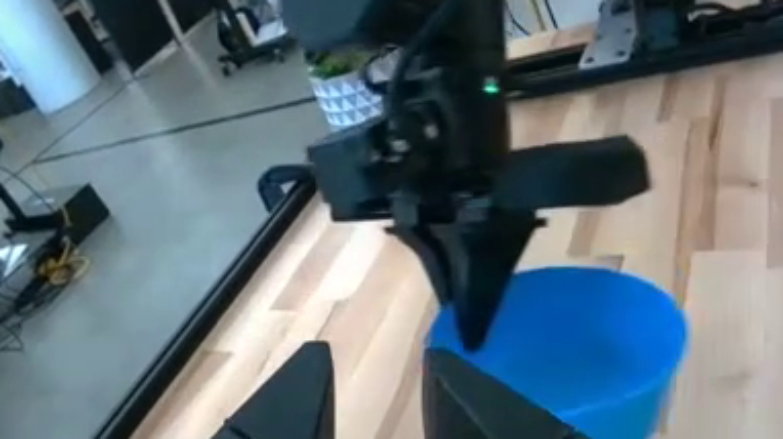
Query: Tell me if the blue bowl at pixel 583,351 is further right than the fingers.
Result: Yes
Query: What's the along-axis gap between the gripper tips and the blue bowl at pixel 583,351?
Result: About 21.8 centimetres, forward only.
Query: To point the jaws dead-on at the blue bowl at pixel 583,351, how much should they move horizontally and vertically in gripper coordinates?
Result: You'd move 12.8 centimetres right and 11.1 centimetres down.
